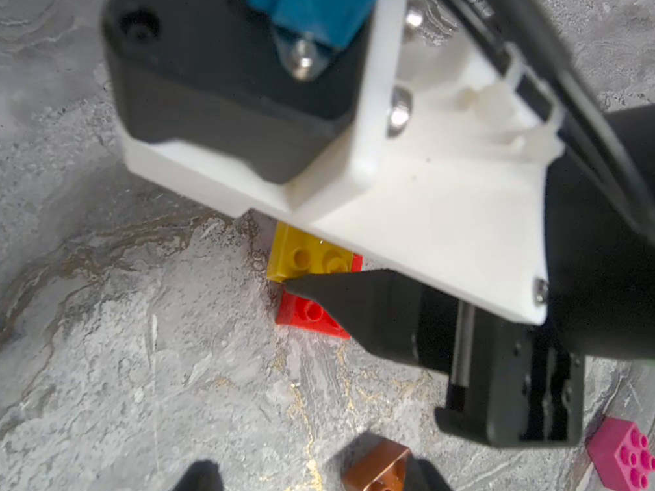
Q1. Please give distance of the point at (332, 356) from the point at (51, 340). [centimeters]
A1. 12.3

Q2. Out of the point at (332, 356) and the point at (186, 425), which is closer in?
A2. point at (186, 425)

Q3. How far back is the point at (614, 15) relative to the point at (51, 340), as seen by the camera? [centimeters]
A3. 23.2

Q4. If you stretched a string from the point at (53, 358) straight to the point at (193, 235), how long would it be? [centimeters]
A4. 7.0

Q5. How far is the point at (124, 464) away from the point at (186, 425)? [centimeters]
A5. 2.6

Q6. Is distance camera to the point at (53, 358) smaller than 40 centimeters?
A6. yes

